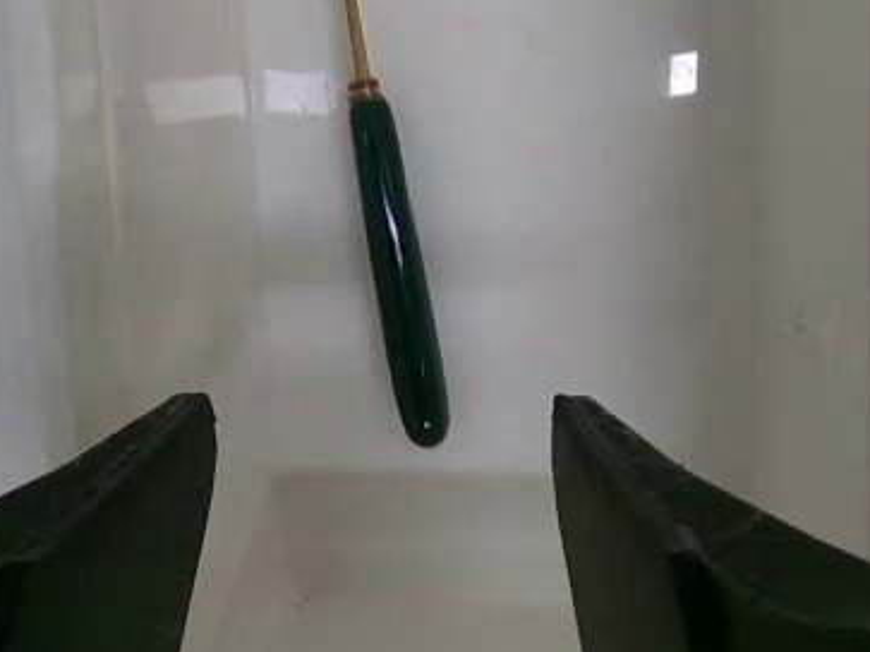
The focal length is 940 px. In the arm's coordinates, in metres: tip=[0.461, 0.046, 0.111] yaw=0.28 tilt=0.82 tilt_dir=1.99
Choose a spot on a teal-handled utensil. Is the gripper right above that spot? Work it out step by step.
Teal-handled utensil: at (401, 288)
Where the gripper would land: (437, 356)
Error right in the image ~ -0.009 m
Error up in the image ~ 0.016 m
Image right, in the arm's axes = (cos(yaw), sin(yaw)) = (cos(0.28), sin(0.28)) = (0.961, 0.276)
Image up, in the arm's axes = (-sin(yaw), cos(yaw)) = (-0.276, 0.961)
Move = error right * image right + error up * image up = -0.009 * (0.961, 0.276) + 0.016 * (-0.276, 0.961) = (-0.013, 0.013) m
Target = tip + move = (0.461, 0.046) + (-0.013, 0.013) = (0.448, 0.059) m
Distance to move = sqrt((-0.013)**2 + 0.013**2) = 0.018 m
Lined up (within 0.02 m)? 0.018 < 0.02, so yes
